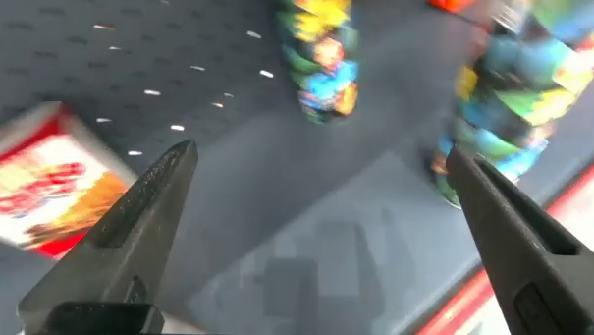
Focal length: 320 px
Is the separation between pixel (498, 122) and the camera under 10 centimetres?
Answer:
no
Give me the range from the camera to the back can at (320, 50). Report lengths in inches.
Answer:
That's 11.8 inches.
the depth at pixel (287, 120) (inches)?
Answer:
15.9 inches, roughly.
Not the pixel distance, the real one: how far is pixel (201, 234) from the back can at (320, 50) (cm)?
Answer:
I get 22.1 centimetres.
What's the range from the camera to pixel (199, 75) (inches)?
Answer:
The depth is 13.1 inches.
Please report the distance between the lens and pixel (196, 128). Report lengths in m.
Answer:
Roughly 0.371 metres.
